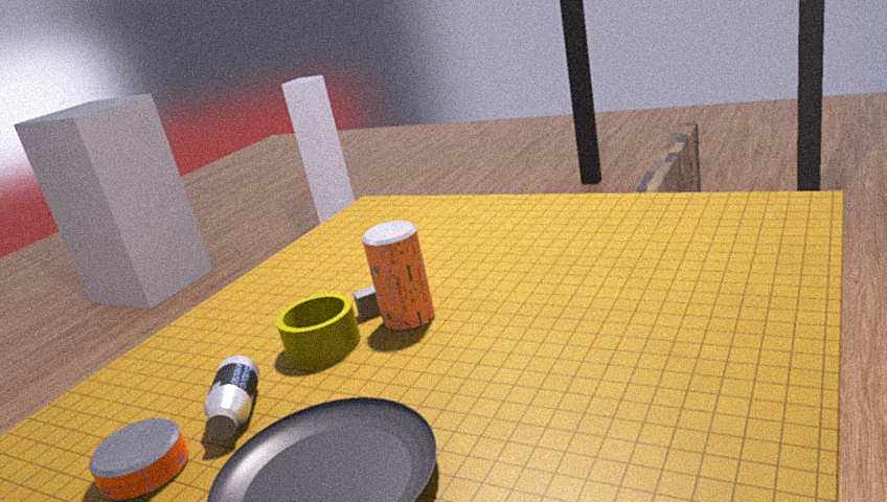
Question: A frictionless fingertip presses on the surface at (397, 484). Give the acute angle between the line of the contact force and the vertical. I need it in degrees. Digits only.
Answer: 0

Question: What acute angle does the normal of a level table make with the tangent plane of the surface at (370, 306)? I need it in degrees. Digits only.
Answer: 0

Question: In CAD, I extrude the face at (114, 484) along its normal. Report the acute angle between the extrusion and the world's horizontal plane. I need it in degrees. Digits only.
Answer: 0

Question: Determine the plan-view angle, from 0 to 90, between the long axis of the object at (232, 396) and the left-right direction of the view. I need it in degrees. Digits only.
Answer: 85

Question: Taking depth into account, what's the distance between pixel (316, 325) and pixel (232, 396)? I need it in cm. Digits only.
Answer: 13.0

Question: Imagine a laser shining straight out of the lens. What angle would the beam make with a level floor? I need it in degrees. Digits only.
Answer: 23

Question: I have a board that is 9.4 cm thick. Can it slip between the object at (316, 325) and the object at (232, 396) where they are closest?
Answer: no

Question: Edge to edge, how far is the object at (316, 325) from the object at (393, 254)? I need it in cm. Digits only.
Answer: 3.1

